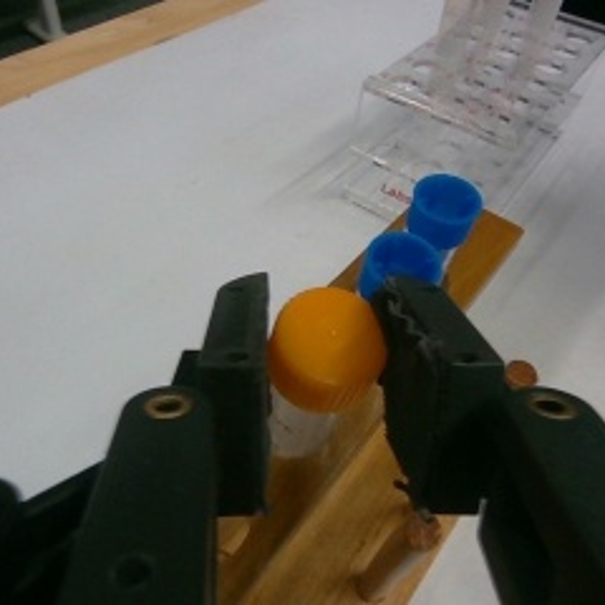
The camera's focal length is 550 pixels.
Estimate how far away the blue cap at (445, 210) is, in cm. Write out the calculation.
Physical size ≈ 1.4 cm
Edges: (414, 192), (470, 225)
Apparent size = √((470 − 414)² + (225 − 192)²) = 65 px
Distance = focal length × physical size ÷ apparent size = 550 × 1.4 ÷ 65 = 11.8 cm
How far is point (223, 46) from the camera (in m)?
0.436
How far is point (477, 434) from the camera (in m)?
0.069
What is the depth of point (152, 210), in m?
0.304
